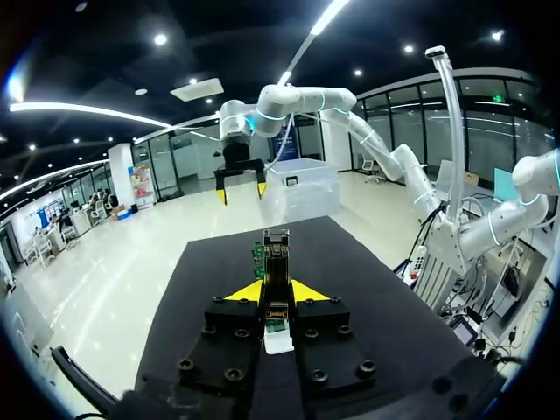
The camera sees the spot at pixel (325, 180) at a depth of 2.507 m.
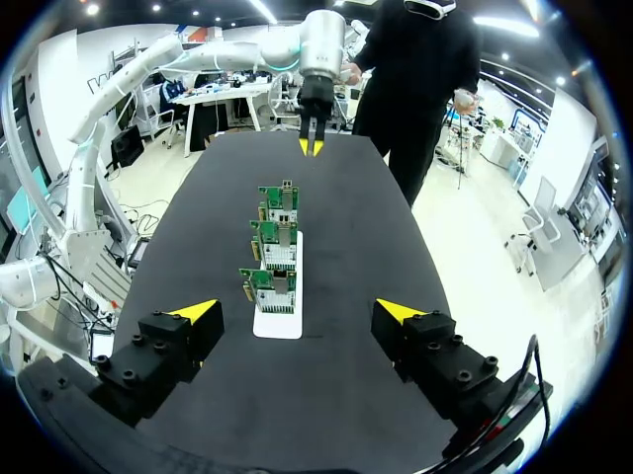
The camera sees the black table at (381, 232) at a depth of 0.461 m.
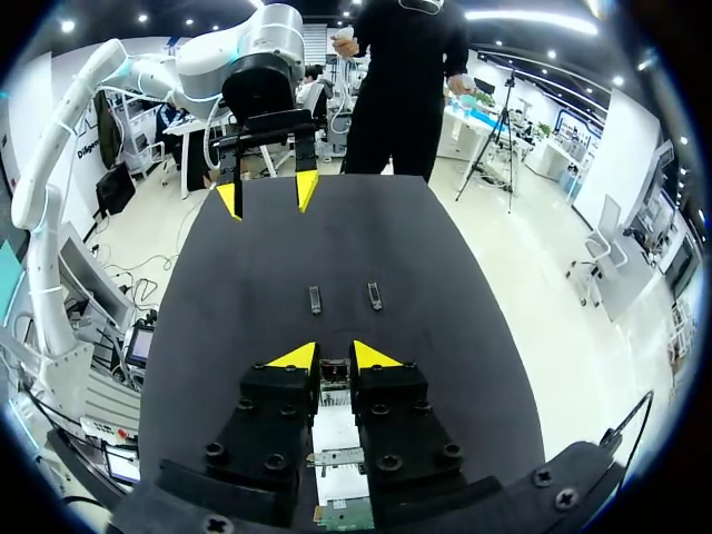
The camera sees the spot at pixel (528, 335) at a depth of 1.112 m.
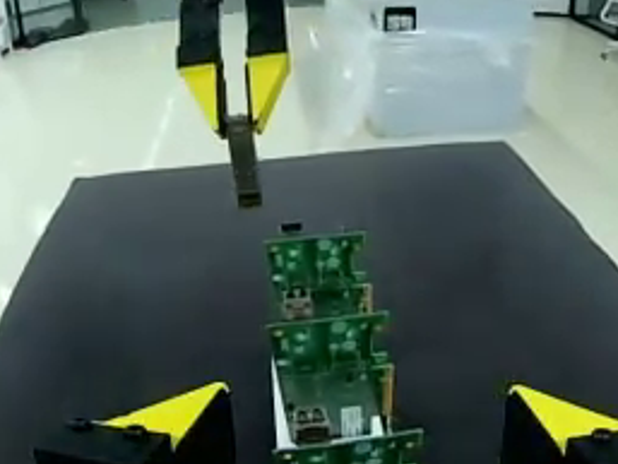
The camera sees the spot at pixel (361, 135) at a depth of 2.529 m.
